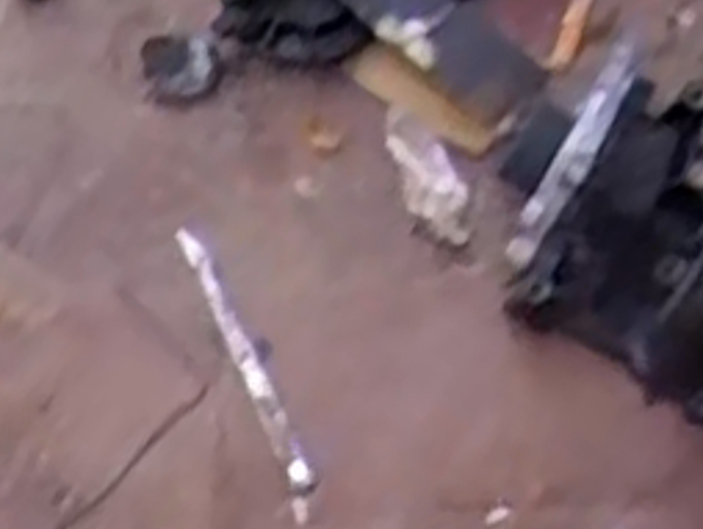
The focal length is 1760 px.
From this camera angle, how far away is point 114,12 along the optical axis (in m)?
0.88

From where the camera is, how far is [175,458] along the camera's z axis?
2.751ft

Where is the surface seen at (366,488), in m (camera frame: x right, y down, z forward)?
(0.007, 0.106, 0.834)

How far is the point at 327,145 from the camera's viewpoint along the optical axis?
0.87 m

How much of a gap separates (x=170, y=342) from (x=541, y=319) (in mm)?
178

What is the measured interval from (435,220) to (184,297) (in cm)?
12.8

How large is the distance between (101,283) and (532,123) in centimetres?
22.2

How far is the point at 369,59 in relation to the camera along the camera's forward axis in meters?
0.87

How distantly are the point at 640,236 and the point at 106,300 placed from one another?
25.6 centimetres

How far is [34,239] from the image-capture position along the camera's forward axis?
0.86 m

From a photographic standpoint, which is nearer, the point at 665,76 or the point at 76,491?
the point at 76,491

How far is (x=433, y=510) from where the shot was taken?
81.2 cm

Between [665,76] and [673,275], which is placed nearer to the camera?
[673,275]

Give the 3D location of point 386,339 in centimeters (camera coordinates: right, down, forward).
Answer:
(1.7, 3.6, 85.8)

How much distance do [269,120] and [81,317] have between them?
134 millimetres

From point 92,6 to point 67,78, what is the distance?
0.130 ft

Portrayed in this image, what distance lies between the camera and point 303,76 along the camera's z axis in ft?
2.86

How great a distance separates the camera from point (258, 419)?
0.84m

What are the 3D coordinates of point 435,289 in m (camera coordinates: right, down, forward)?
(0.041, 0.012, 0.857)

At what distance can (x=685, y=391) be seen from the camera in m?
0.85
